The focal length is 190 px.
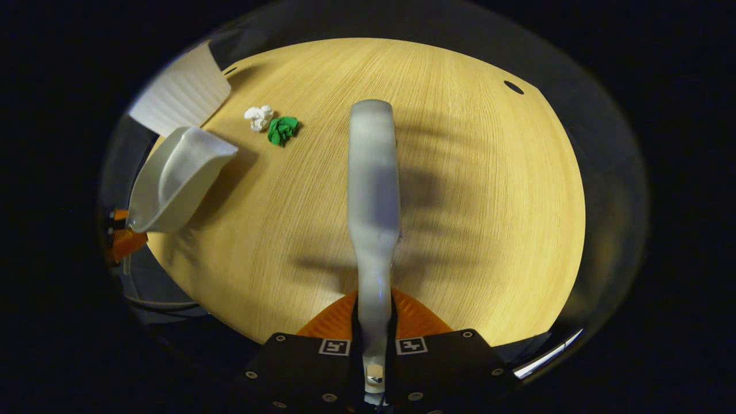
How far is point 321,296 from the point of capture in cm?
15.0

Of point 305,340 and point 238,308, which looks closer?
point 305,340

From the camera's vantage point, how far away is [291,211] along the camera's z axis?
6.48 inches

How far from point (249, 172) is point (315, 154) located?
8.5 cm

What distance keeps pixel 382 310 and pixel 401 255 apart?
0.063 metres

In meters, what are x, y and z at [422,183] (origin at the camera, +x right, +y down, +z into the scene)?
(0.049, -0.029, 0.160)

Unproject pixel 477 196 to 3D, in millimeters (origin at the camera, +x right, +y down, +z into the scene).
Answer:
(103, -16, 153)

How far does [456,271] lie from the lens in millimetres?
144

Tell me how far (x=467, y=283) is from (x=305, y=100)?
299 mm

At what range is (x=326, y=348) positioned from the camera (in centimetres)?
6.0

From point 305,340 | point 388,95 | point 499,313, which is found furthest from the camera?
point 388,95

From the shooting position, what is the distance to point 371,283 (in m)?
0.104

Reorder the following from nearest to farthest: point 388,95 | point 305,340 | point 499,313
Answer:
point 305,340, point 499,313, point 388,95

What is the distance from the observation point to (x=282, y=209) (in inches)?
6.56

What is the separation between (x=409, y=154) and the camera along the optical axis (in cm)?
16.6

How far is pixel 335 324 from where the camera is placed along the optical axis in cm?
8.5

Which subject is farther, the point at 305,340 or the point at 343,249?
the point at 343,249

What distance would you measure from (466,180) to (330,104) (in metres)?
0.181

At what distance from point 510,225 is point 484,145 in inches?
3.93

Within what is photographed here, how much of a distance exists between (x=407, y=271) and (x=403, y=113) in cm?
18.2

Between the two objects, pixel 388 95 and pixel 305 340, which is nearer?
pixel 305 340

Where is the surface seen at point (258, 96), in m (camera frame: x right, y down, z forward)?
(-0.178, -0.210, 0.199)

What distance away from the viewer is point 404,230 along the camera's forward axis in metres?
0.154
